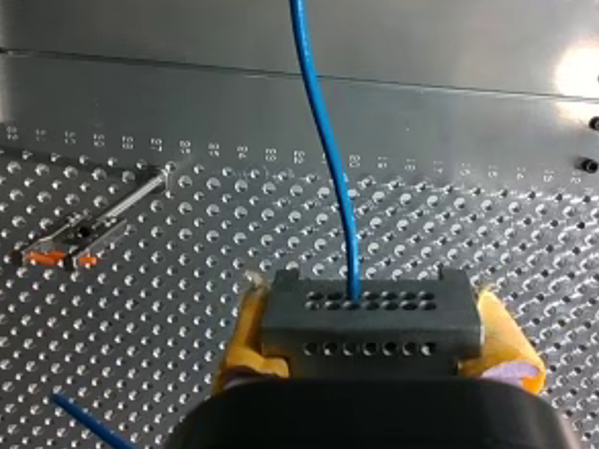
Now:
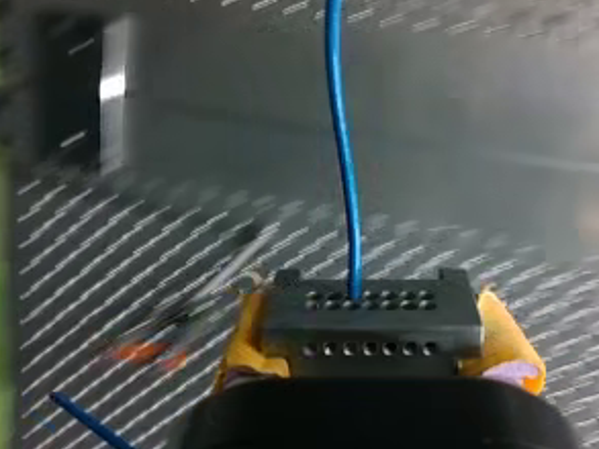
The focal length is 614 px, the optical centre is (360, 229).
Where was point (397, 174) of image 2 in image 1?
[282, 109]
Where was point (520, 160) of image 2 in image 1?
[392, 87]
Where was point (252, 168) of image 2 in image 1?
[139, 113]
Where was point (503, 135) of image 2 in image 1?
[376, 64]
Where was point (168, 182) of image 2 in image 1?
[53, 134]
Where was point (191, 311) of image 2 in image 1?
[87, 237]
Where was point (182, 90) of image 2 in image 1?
[60, 39]
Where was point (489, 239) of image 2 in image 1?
[373, 164]
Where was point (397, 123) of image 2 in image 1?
[277, 59]
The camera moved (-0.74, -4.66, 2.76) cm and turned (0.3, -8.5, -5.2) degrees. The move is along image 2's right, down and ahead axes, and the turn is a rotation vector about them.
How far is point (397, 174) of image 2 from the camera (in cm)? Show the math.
Match in image 1: (282, 109)
Lens distortion: small
Corrected for the turn = (282, 109) rotated by (-0.3, 8.5, 5.2) degrees = (384, 111)
Disparity in y = 111 - 174 = -63 px
Pixels from centre = 111 - 229 = -118 px
Depth = (focal length * move down - pixels from centre * move ahead) / disparity = (614 * (-4.66) - (-118) * 2.76) / (-63) = (-2861.24 - (-325.68)) / (-63) = -2535.56 / (-63) = 40.2 cm
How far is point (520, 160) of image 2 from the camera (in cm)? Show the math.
Match in image 1: (392, 87)
Lens distortion: small
Corrected for the turn = (392, 87) rotated by (-0.3, 8.5, 5.2) degrees = (497, 95)
Disparity in y = 95 - 160 = -65 px
Pixels from centre = 95 - 229 = -134 px
Depth = (focal length * move down - pixels from centre * move ahead) / disparity = (614 * (-4.66) - (-134) * 2.76) / (-65) = (-2861.24 - (-369.84)) / (-65) = -2491.4 / (-65) = 38.3 cm
